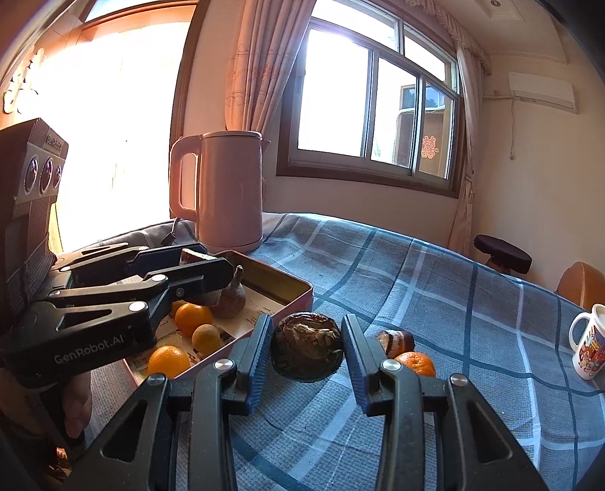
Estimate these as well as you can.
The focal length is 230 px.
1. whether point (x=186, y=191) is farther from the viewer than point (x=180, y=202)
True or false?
true
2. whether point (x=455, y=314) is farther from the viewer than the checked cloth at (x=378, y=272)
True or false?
false
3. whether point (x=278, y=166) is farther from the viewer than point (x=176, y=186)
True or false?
true
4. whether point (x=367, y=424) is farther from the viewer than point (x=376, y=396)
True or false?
true
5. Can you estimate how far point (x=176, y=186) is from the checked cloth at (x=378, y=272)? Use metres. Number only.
0.398
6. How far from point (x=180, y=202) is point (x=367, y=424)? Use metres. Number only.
0.458
